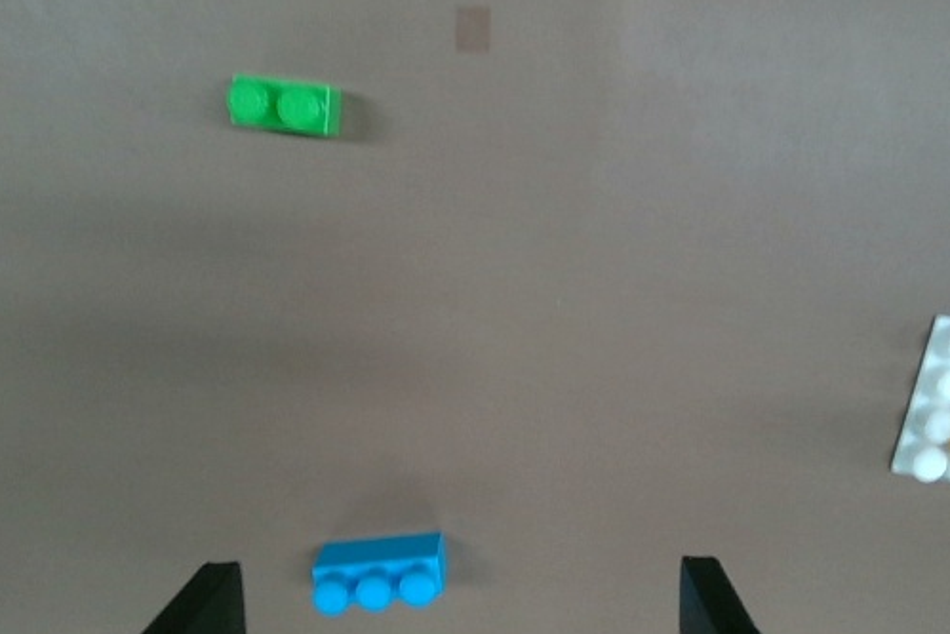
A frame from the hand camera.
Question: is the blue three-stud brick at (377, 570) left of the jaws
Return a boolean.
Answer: True

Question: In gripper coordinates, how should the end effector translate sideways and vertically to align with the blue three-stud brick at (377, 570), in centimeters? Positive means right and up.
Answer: -9.0, -17.6

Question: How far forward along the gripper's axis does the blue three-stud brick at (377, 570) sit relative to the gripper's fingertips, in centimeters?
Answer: 36.7

